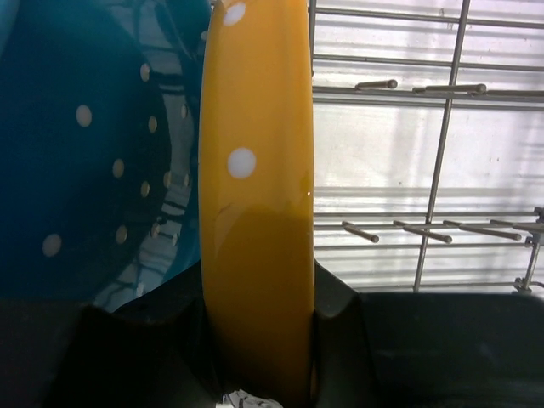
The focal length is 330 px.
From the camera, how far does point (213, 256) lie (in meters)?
0.082

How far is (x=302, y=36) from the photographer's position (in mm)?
82

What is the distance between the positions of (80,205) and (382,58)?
0.237m

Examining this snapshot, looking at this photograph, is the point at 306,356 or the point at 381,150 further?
the point at 381,150

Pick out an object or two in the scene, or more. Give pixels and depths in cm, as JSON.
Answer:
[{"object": "blue plate", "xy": [76, 153], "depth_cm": 11.7}, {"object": "yellow plate", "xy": [255, 212], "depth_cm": 7.8}]

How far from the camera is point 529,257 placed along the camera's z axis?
0.327 meters

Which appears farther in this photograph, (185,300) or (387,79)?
(387,79)

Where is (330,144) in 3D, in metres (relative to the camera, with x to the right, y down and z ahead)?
(0.046, -0.053, 0.274)

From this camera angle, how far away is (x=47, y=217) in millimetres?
106

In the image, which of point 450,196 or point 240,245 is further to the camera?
point 450,196

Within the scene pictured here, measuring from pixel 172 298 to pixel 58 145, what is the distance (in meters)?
0.069

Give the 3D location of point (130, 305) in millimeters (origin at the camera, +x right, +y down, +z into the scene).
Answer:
(-34, 23, 77)

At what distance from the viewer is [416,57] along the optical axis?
26.0 cm

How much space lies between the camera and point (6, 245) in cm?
9.3

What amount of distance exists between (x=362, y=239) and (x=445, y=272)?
0.314 feet

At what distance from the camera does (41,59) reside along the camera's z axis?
9.7 centimetres

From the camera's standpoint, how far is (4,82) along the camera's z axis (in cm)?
8.7

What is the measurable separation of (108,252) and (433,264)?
0.951 feet
